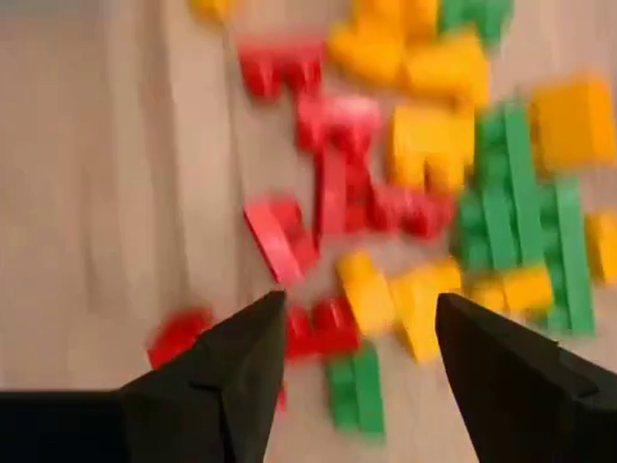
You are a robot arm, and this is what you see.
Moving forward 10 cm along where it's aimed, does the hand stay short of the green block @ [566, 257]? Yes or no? yes
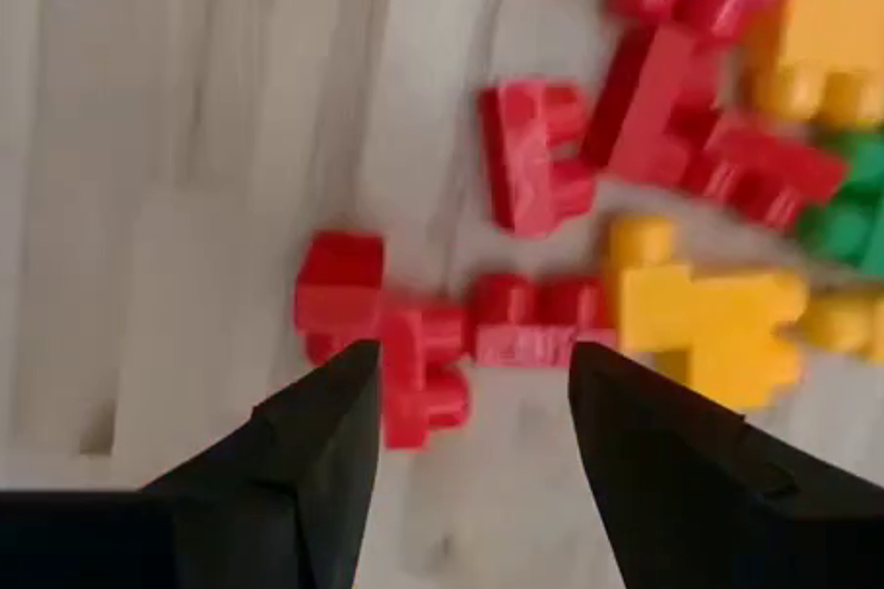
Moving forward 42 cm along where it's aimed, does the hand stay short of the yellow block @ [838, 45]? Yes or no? no
